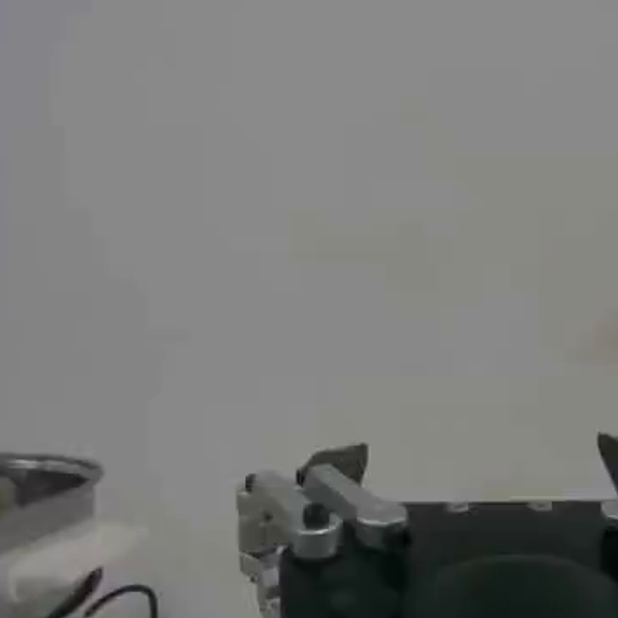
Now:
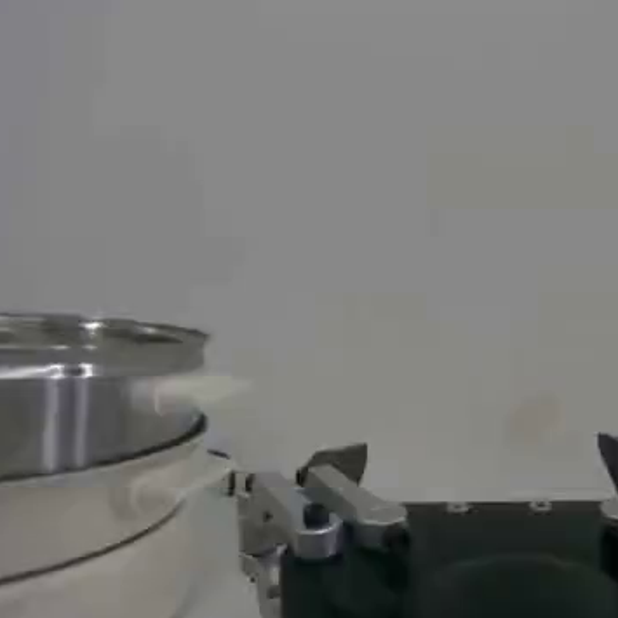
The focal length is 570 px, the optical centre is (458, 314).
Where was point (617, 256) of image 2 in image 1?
[557, 327]
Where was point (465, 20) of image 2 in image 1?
[378, 90]
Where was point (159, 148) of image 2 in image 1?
[50, 242]
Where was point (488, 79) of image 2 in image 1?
[406, 150]
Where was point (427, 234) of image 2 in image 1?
[353, 317]
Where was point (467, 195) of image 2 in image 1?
[393, 273]
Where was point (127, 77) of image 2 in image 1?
[11, 166]
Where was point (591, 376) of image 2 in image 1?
[541, 458]
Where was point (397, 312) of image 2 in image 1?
[327, 405]
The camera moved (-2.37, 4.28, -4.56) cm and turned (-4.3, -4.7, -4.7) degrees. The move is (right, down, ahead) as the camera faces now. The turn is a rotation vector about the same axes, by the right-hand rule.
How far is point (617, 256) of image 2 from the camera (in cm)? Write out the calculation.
Same point in image 1: (557, 327)
Lens distortion: small
Corrected for the turn = (557, 327) rotated by (4.3, 4.7, 4.7) degrees = (606, 294)
Parallax in y = 294 - 256 = 38 px
Pixels from centre = 294 - 314 = -20 px
Depth = (focal length * move down - pixels from centre * move ahead) / parallax = (570 * 4.28 - (-20) * (-4.56)) / 38 = (2439.6 - 91.2) / 38 = 2348.4 / 38 = 61.8 cm
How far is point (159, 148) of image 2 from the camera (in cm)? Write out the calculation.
Same point in image 1: (50, 242)
Lens distortion: too large to triangulate
Depth by eye ~ 71.8 cm
